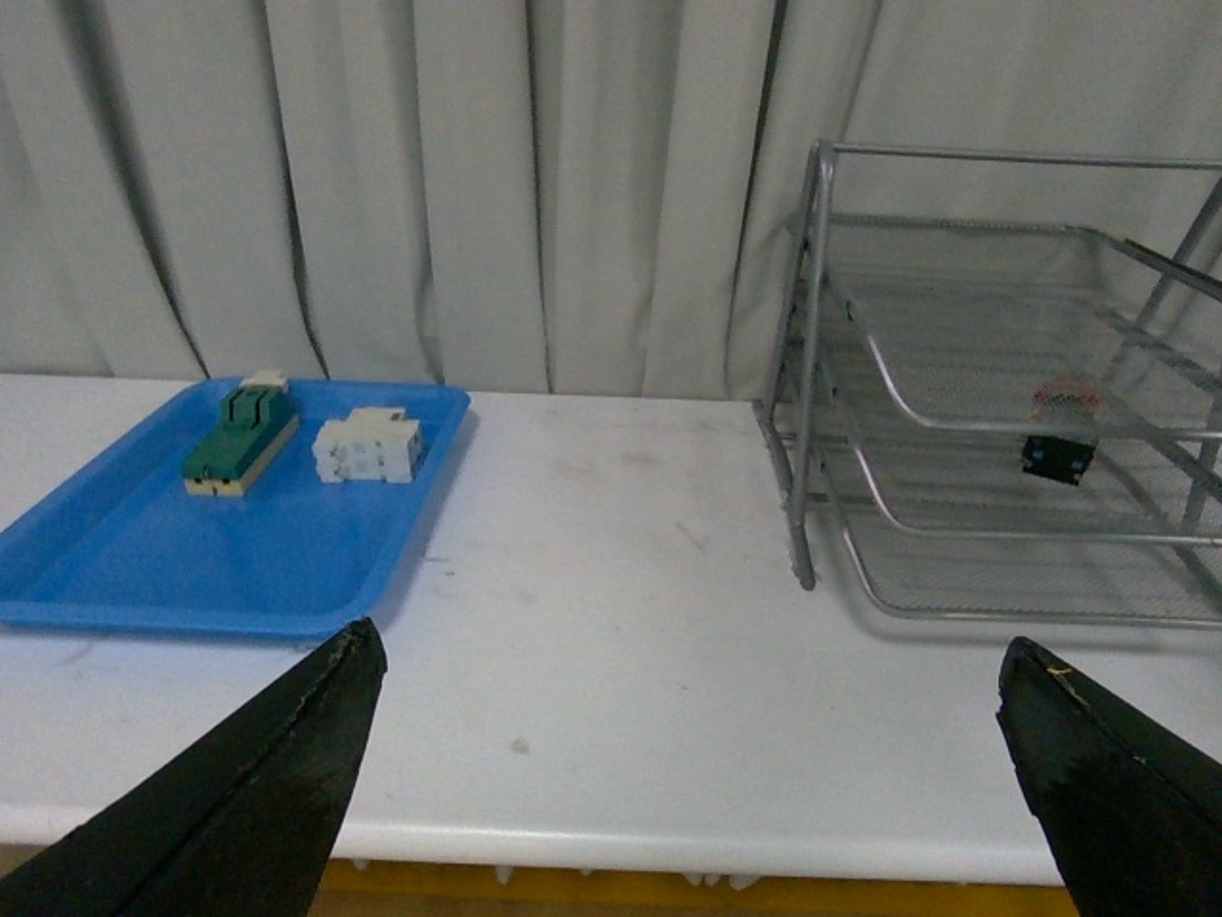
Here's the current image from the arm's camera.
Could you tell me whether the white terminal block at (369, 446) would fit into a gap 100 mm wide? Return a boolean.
true

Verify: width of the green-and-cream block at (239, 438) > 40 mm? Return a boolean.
true

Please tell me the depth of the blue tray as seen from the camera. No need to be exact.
approximately 526 mm

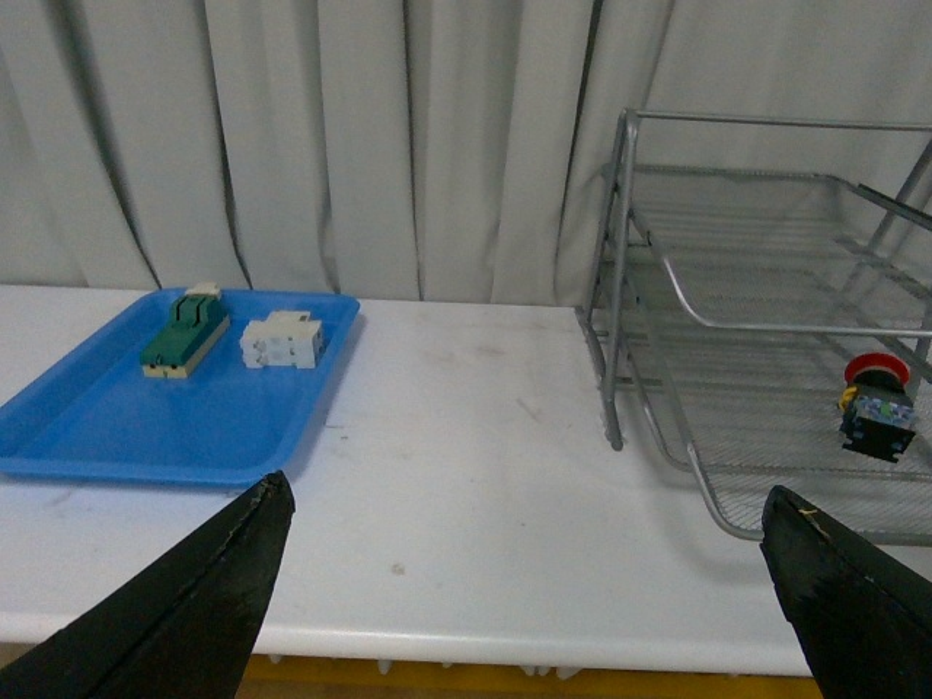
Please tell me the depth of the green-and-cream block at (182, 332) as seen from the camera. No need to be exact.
approximately 618 mm

